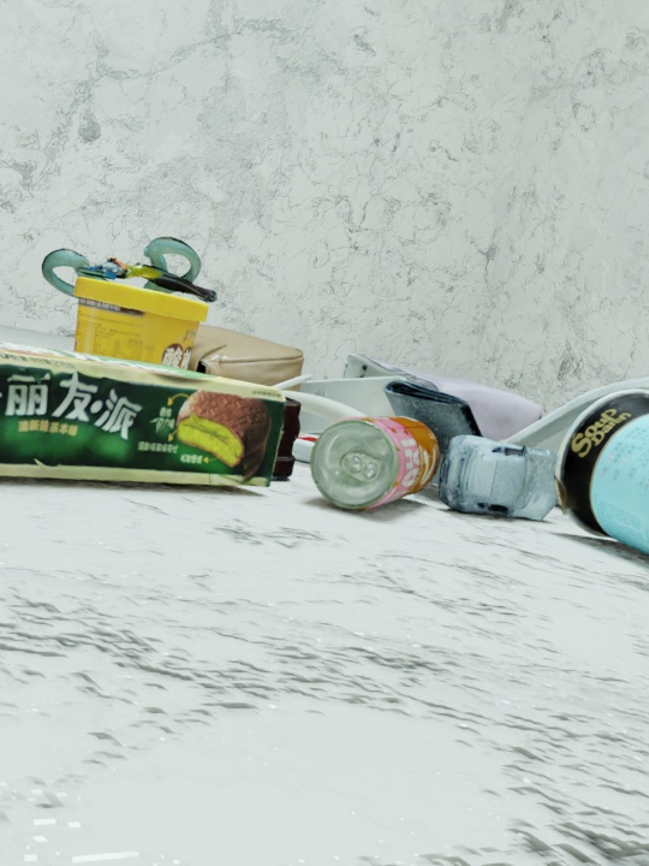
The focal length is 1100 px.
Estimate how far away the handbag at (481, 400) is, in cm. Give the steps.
Opposite edges: (344, 367), (534, 423)
Physical size ~ 22.1 cm
Apparent size = sqrt((534 - 344)**2 + (423 - 367)**2) = 198 px
Distance from the camera = focal length * physical size / apparent size = 1100 * 22.1 / 198 = 122.8 cm
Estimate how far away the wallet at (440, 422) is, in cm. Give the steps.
Opposite edges: (384, 386), (444, 467)
Physical size ~ 7.9 cm
Apparent size = sqrt((444 - 384)**2 + (467 - 386)**2) = 101 px
Distance from the camera = focal length * physical size / apparent size = 1100 * 7.9 / 101 = 86.0 cm
